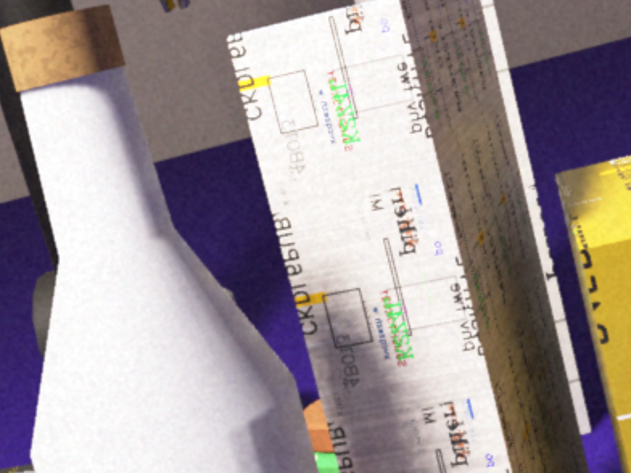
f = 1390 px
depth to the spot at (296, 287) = 45.3cm
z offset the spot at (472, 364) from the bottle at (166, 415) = 7.8cm
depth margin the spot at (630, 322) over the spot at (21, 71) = 5.9cm
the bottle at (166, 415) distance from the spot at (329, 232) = 10.3cm
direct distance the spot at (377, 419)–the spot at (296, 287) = 5.1cm
